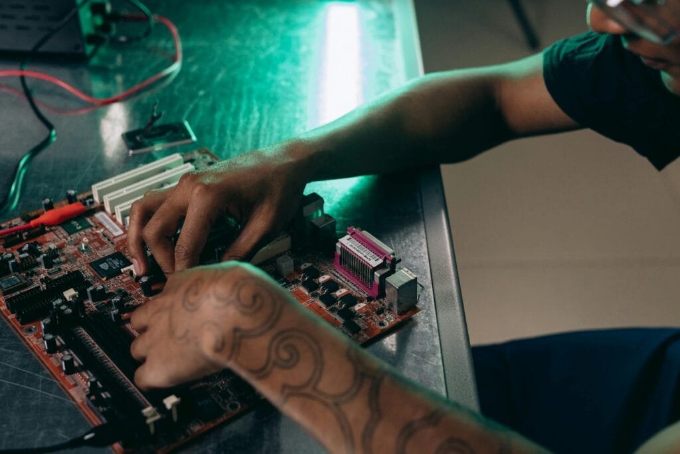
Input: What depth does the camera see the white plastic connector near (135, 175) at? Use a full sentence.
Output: The range from the camera to the white plastic connector near (135, 175) is 0.92 m.
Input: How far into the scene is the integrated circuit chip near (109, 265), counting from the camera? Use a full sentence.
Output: In this image, the depth of the integrated circuit chip near (109, 265) is roughly 0.84 m.
